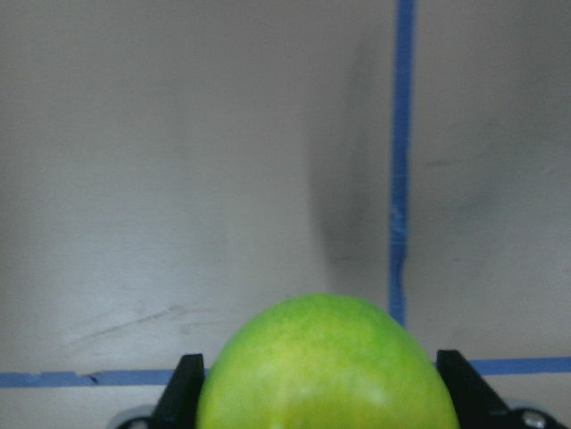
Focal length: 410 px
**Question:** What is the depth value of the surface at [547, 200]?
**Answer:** The estimated depth of the surface at [547, 200] from the camera is 22.8 centimeters.

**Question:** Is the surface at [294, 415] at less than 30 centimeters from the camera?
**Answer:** Yes.

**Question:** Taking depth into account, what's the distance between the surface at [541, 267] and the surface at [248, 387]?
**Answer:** The distance from the surface at [541, 267] to the surface at [248, 387] is 19.3 centimeters.

